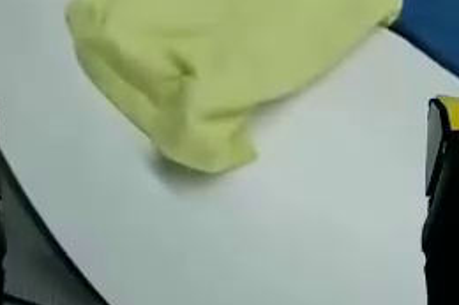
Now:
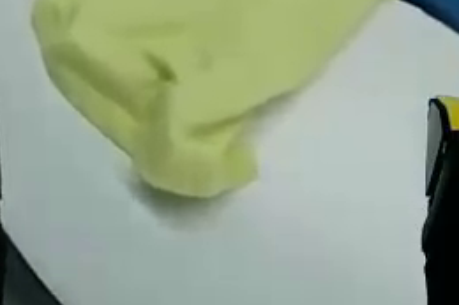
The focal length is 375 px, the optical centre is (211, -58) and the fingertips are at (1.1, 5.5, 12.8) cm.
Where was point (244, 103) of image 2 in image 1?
[251, 98]
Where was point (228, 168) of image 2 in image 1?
[232, 150]
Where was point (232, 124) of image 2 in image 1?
[236, 116]
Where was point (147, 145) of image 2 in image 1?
[165, 127]
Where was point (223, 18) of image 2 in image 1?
[237, 31]
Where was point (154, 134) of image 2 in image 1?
[172, 119]
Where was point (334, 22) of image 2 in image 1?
[333, 43]
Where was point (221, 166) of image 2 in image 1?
[227, 149]
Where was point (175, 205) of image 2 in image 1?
[186, 178]
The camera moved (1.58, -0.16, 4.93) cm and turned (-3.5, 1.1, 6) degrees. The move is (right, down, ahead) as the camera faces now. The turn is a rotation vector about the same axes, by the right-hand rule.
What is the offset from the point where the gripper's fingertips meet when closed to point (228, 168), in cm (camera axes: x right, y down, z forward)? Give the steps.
Match in image 1: (232, 150)
Lens distortion: large, but it has little effect on this depth
Corrected for the turn = (232, 150) rotated by (3.5, -1.1, -6) degrees = (244, 118)
Disparity in y = 118 − 168 = -50 px
Pixels from centre = 118 − (-58) = 176 px
Depth = (focal length × move down − pixels from centre × move ahead) / disparity = (375 × (-0.16) − 176 × 4.93) / (-50) = (-60 − 867.68) / (-50) = -927.68 / (-50) = 18.6 cm
Right of the camera ≈ 1.0 cm
Down from the camera ≈ 12.9 cm
Offset = (right, down, depth) − fingertips = (1.0, 12.9, 18.6) − (1.1, 5.5, 12.8) = (-0.1, 7.4, 5.8) cm
Would closing now pinch that exact spot? no
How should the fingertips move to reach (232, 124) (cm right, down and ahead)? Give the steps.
Match in image 1: (236, 116)
Lens distortion: large, but it has little effect on this depth
Corrected for the turn = (236, 116) rotated by (3.5, -1.1, -6) degrees = (245, 86)
Disparity in y = 86 − 124 = -38 px
Pixels from centre = 86 − (-58) = 144 px
Depth = (focal length × move down − pixels from centre × move ahead) / disparity = (375 × (-0.16) − 144 × 4.93) / (-38) = (-60 − 709.92) / (-38) = -769.92 / (-38) = 20.3 cm
Right of the camera ≈ 1.2 cm
Down from the camera ≈ 10.8 cm
Offset = (right, down, depth) − fingertips = (1.2, 10.8, 20.3) − (1.1, 5.5, 12.8) = (0.1, 5.3, 7.5) cm
Would closing now pinch that exact spot? no
